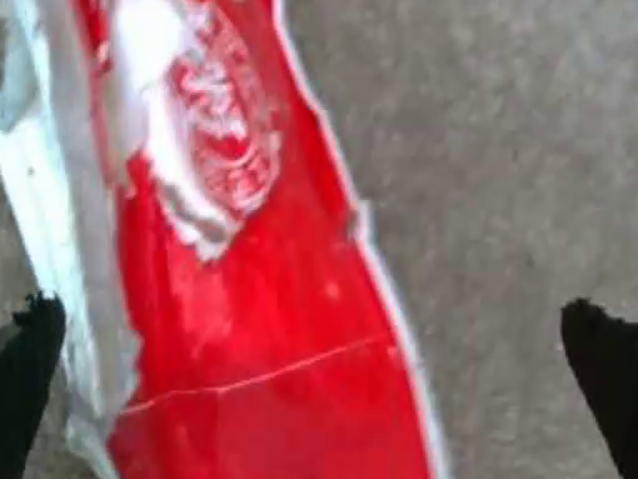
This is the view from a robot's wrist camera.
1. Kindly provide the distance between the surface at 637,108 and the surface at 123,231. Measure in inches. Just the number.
6.6
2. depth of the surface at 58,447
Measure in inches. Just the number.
5.7
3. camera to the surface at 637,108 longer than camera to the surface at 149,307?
Yes
